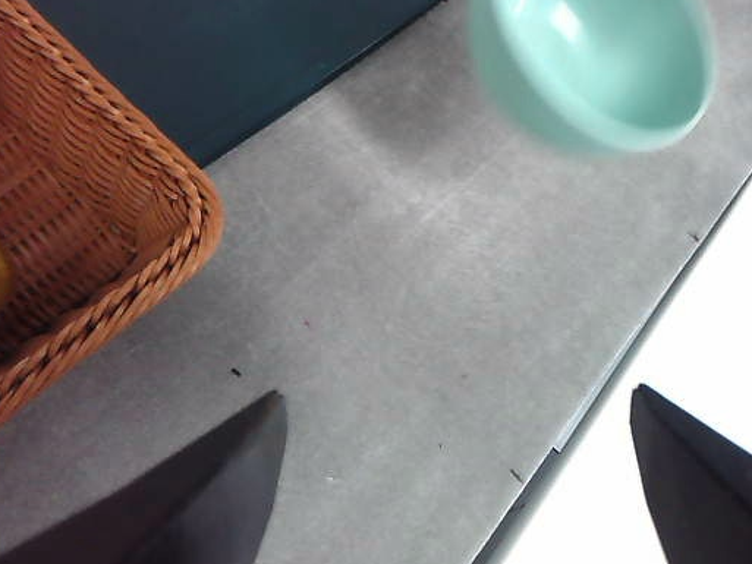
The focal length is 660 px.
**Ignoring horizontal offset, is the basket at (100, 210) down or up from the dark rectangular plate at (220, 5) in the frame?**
down

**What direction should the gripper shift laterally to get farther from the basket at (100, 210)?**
right

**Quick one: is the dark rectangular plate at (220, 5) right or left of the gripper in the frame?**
left

